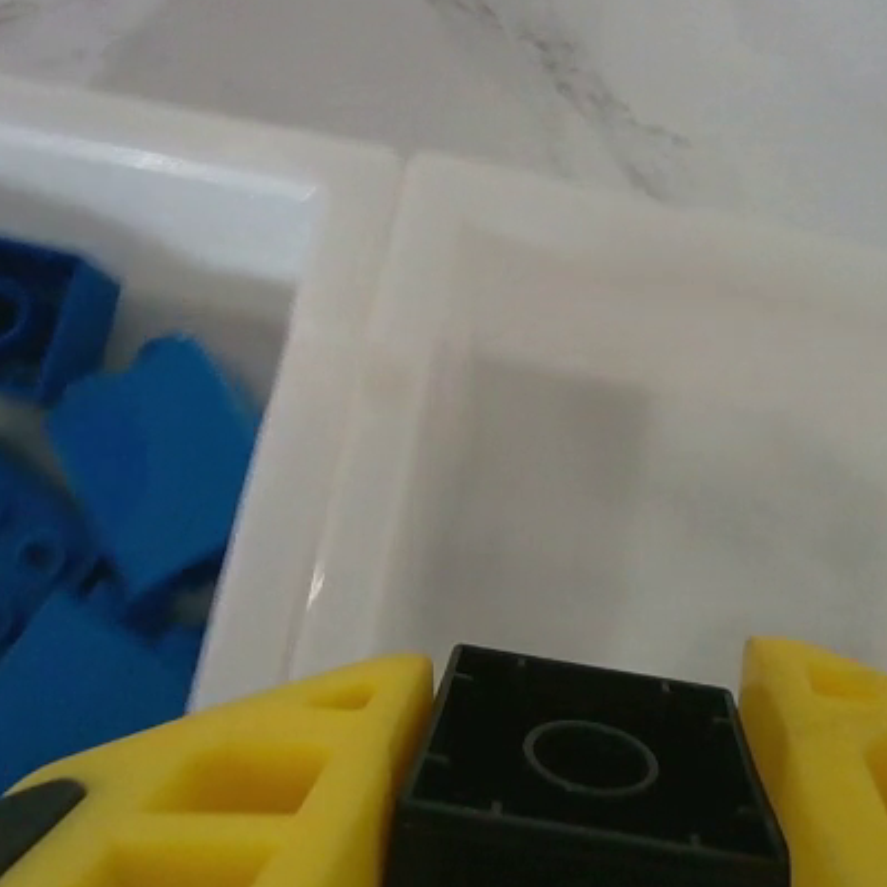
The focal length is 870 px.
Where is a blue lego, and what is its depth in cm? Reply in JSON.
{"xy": [7, 316], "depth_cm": 17.9}
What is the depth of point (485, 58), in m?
0.22
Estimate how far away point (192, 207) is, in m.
0.14
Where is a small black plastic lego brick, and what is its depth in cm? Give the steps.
Location: (585, 814)
Opposite edges: (399, 803), (768, 803)
Size in pixels = 768 - 399 = 369 px
True size: about 3.0 cm
Distance from the camera = focal length * true size / size in pixels = 870 * 3.0 / 369 = 7.1 cm
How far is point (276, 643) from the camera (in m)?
0.12
